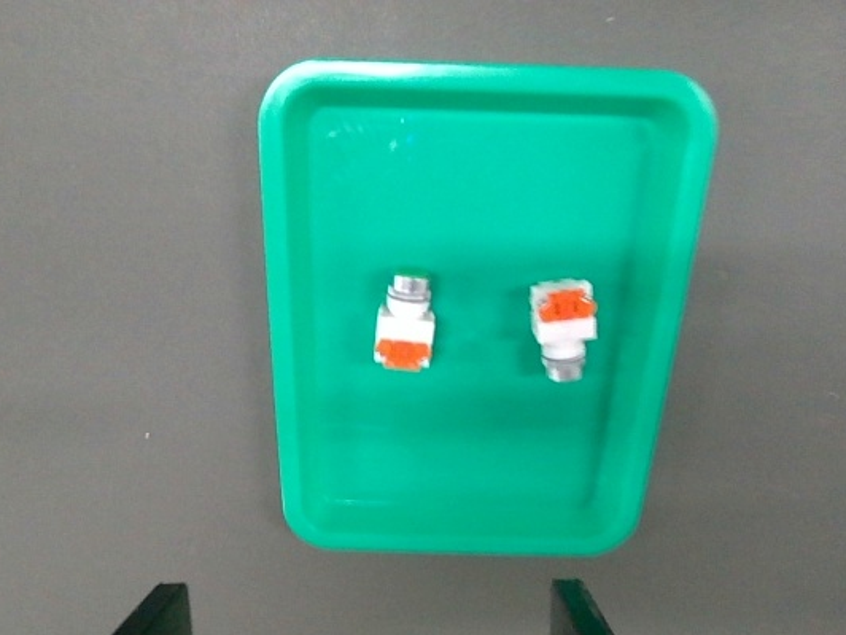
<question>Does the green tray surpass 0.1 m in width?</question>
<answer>yes</answer>
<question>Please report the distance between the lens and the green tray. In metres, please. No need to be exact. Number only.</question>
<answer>0.39</answer>
